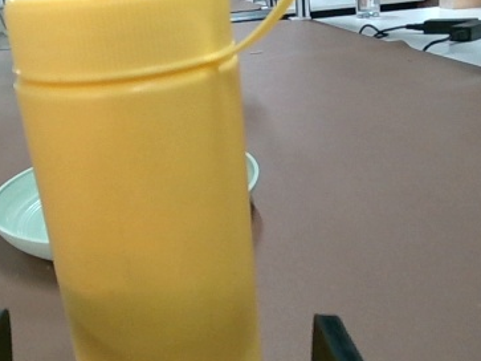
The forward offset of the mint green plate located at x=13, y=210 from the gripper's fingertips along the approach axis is 21.3 cm.
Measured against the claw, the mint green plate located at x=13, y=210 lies left.
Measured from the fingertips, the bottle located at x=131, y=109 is 7.9 cm away.
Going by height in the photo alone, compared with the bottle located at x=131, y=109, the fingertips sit lower.
